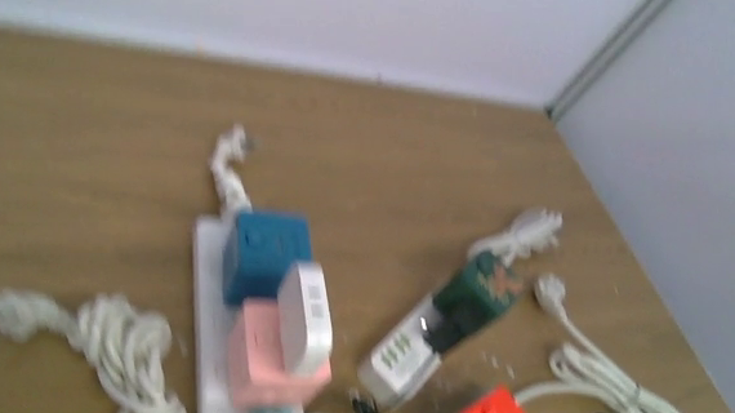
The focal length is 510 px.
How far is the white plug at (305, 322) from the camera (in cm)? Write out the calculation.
Real size ≈ 7.2 cm
Edges: (301, 262), (309, 374)
Size in pixels = sqrt((309 - 301)^2 + (374 - 262)^2) = 112 px
Depth = focal length * real size / size in pixels = 510 * 7.2 / 112 = 32.8 cm
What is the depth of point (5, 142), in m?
0.454
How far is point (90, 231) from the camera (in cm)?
43.9
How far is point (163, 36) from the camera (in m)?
0.607
